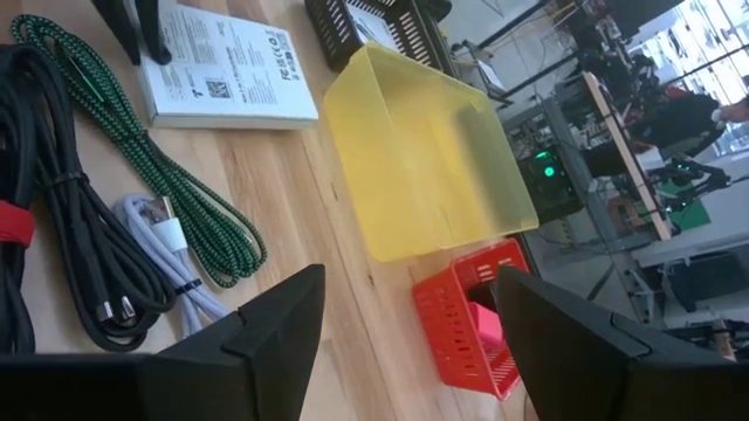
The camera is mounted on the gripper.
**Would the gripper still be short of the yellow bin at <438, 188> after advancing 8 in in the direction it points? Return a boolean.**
True

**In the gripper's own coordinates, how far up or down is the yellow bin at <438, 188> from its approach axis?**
Shift 3.0 in down.

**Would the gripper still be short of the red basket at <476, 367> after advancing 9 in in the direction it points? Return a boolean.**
False

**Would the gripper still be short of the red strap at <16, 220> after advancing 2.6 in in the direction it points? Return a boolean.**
False

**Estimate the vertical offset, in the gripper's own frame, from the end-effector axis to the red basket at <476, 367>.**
It's 6.5 in down.

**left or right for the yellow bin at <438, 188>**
The answer is right.

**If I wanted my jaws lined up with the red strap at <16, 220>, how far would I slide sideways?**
That's 5.9 in to the left.

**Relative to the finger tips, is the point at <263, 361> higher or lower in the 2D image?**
In the 2D image, the point at <263, 361> appears lower than the finger tips.

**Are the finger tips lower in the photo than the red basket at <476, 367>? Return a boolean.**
False.

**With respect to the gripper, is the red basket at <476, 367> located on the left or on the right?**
Right, as far as I can tell.

